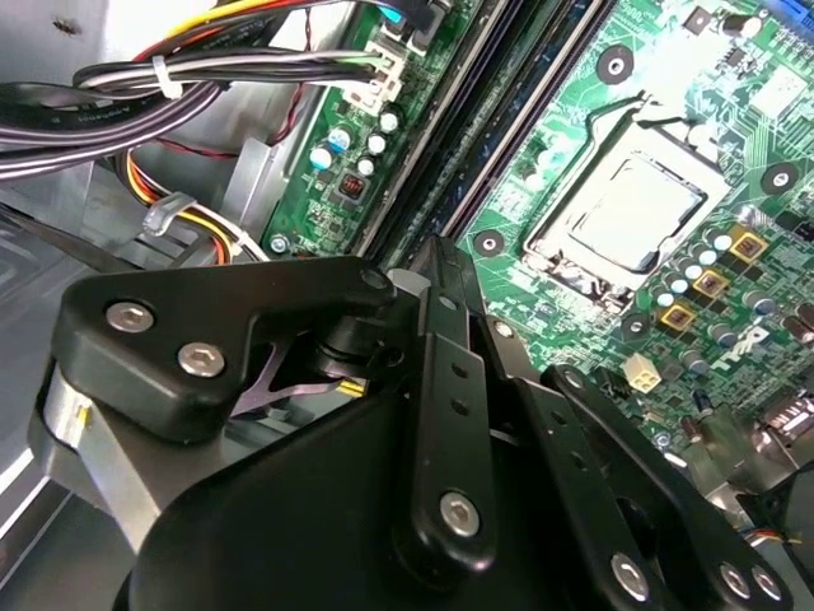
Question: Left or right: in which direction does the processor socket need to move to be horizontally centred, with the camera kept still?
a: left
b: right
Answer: a

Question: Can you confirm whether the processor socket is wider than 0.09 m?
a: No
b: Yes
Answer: a

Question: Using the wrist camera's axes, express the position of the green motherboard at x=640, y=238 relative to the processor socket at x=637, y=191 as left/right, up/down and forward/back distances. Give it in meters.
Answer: right: 0.005 m / down: 0.016 m / forward: 0.009 m

